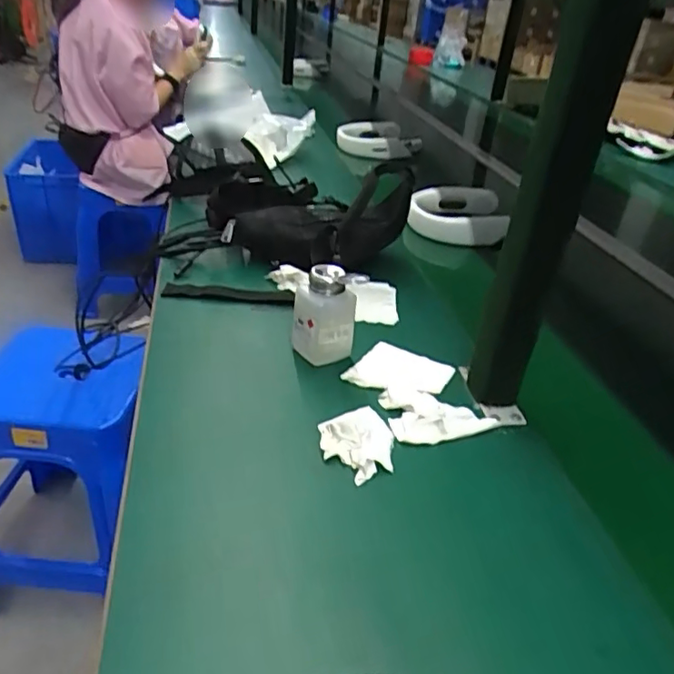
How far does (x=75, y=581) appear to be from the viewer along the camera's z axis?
1070 millimetres

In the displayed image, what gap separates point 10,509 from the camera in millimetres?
1399

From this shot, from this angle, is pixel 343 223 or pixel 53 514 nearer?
pixel 343 223

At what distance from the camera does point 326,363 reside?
651 mm

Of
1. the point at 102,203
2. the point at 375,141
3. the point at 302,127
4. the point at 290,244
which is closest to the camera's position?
the point at 290,244

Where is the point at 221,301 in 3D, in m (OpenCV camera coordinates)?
(-0.150, -0.047, 0.756)

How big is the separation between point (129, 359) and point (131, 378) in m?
0.034

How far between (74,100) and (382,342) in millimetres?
1502

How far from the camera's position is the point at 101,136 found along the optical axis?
1781mm

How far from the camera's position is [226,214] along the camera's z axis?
86.9 cm

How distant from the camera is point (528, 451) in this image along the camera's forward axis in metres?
0.571

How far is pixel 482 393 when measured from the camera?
2.046 feet

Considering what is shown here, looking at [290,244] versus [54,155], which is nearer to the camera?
[290,244]

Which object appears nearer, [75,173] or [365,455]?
[365,455]

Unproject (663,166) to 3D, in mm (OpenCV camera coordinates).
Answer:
(1029, -537, 1836)

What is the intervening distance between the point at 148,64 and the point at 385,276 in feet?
4.283

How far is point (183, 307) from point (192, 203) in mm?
413

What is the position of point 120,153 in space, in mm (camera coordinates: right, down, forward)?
(-688, -581, 1850)

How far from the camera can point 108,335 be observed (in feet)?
3.415

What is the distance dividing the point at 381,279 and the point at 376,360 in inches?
8.38

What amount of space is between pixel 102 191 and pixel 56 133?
29.8cm

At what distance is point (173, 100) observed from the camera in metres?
1.905

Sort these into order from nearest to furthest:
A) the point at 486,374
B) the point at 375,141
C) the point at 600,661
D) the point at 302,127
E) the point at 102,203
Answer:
1. the point at 600,661
2. the point at 486,374
3. the point at 302,127
4. the point at 375,141
5. the point at 102,203
